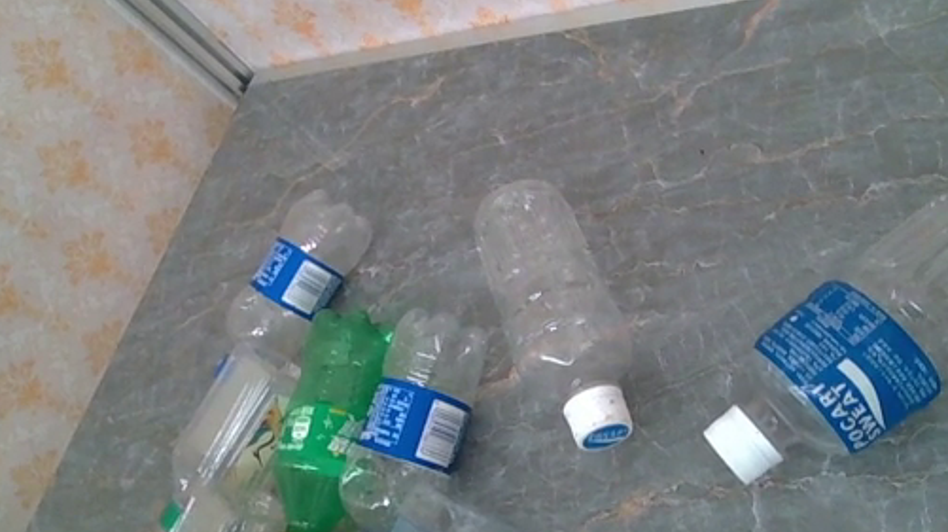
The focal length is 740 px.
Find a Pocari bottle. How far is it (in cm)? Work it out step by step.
Location: (861, 356)
Edges: (840, 273), (936, 392)
Apparent span = √((936 − 840)² + (392 − 273)²) = 153 px
True span ≈ 6.1 cm
Distance = focal length × true span ÷ apparent span = 740 × 6.1 ÷ 153 = 29.5 cm
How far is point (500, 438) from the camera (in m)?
0.43
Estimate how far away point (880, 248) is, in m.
0.32
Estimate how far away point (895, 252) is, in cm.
30.6
